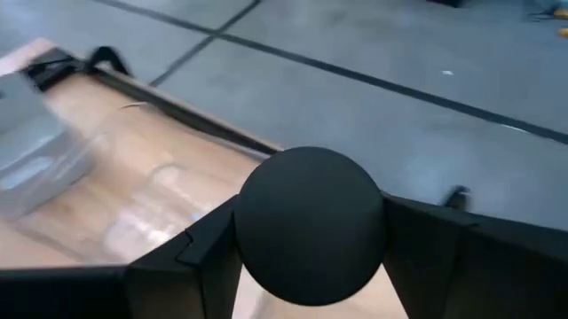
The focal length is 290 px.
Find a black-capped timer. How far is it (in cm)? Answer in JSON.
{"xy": [310, 225], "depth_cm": 8.2}
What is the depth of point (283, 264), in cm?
7.9
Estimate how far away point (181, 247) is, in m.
0.065
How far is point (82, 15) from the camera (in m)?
2.503
